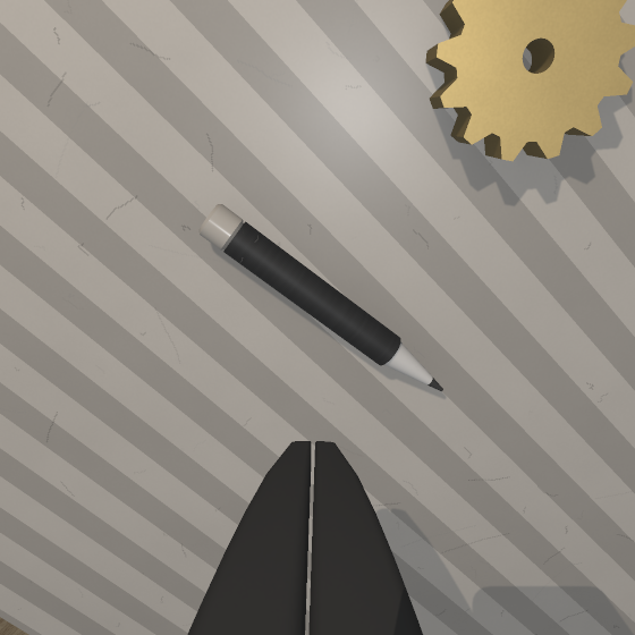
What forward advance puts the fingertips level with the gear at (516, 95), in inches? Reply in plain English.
Roughly 2.5 inches ahead of the tips.
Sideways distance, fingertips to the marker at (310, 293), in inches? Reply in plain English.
Around 0.1 inches left.
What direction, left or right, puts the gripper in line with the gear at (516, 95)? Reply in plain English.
I'd say right.
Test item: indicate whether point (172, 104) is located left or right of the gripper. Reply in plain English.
It's left for point (172, 104).
